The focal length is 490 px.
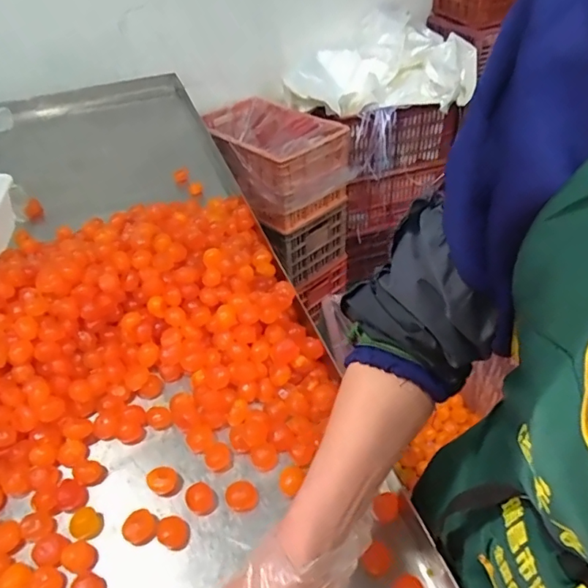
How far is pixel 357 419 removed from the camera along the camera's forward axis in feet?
1.309

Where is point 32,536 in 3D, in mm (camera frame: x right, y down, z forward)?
(-266, 247, 500)

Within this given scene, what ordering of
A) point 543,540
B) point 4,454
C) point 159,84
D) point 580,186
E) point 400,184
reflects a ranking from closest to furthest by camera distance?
point 580,186 → point 543,540 → point 4,454 → point 159,84 → point 400,184

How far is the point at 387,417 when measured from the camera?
398 mm

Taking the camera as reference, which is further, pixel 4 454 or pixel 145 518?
pixel 4 454

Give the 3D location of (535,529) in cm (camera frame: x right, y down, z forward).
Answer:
(17.8, 17.3, 36.1)

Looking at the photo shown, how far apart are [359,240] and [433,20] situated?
2.604ft

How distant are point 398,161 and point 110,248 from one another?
50.28 inches

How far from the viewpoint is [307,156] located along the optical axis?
1.394m

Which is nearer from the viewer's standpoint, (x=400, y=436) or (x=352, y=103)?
(x=400, y=436)

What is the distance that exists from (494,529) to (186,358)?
15.57 inches

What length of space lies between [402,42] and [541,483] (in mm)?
1634

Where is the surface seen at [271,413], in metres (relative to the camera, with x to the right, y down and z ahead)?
(-0.027, 0.147, 0.603)

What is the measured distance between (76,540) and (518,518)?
423 mm

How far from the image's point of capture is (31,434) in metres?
0.585

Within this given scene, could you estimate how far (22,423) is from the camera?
58.5 centimetres

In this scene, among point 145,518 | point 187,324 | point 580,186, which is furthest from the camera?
point 187,324

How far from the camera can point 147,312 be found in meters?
0.688

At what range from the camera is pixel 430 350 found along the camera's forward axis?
1.285 ft

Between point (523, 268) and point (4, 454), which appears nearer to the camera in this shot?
point (523, 268)

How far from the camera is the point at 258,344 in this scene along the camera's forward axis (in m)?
0.646

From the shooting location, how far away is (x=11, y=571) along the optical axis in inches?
18.48

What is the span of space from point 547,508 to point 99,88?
1.462m
